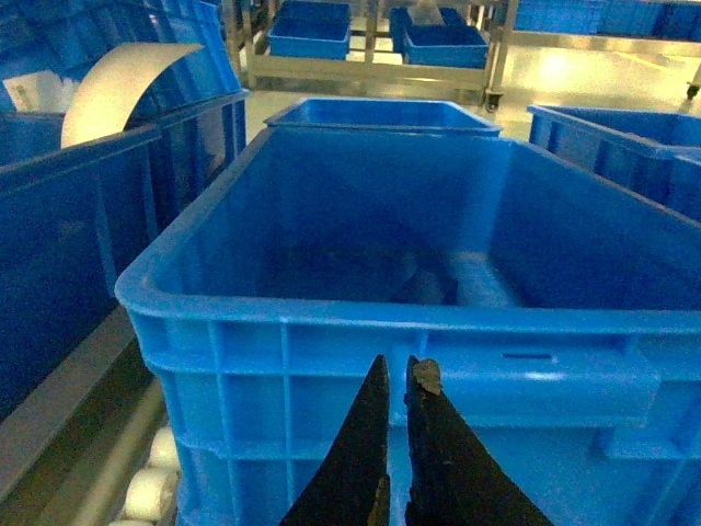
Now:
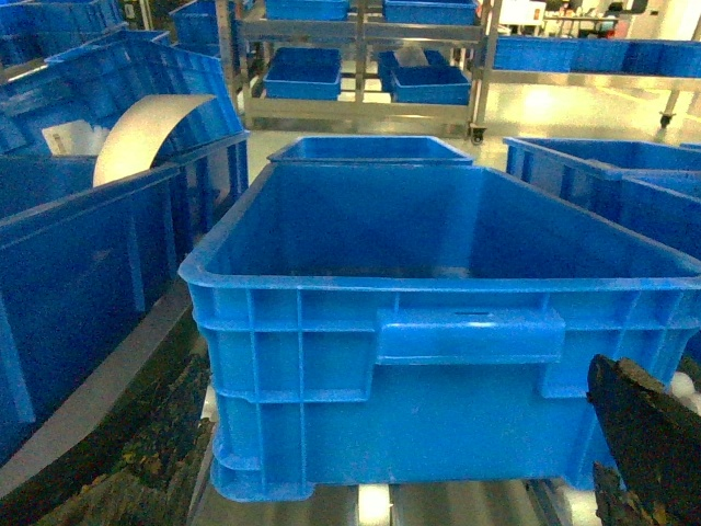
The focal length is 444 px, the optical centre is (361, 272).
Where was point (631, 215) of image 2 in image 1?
[685, 201]
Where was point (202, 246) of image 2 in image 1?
[159, 242]
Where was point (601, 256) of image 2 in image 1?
[672, 261]
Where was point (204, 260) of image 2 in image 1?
[156, 267]
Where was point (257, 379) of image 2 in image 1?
[229, 429]
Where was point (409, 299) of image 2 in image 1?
[439, 335]
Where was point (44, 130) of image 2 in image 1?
[6, 82]
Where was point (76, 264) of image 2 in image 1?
[22, 248]
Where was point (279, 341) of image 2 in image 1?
[258, 383]
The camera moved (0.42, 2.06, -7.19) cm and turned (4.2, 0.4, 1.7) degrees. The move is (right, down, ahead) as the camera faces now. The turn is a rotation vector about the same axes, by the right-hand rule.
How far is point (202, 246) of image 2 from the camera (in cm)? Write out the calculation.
Same point in image 1: (159, 242)
Lens distortion: small
With the camera's turn undone = (159, 242) rotated by (-4.2, -0.4, -1.7) degrees = (155, 281)
Shift in x = 155 - 202 = -47 px
Pixels from centre = 155 - 361 = -206 px
Depth = (focal length · move right - pixels from centre · move ahead) / shift = (444 · 0.42 - (-206) · (-7.19)) / (-47) = (186.48 - 1481.14) / (-47) = -1294.66 / (-47) = 27.5 cm
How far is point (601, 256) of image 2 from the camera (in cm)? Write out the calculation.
Same point in image 1: (672, 261)
Lens distortion: small
With the camera's turn undone = (672, 261) rotated by (-4.2, -0.4, -1.7) degrees = (667, 284)
Shift in x = 667 - 601 = 66 px
Pixels from centre = 667 - 361 = 306 px
Depth = (focal length · move right - pixels from centre · move ahead) / shift = (444 · 0.42 - 306 · (-7.19)) / 66 = (186.48 - (-2200.14)) / 66 = 2386.62 / 66 = 36.2 cm
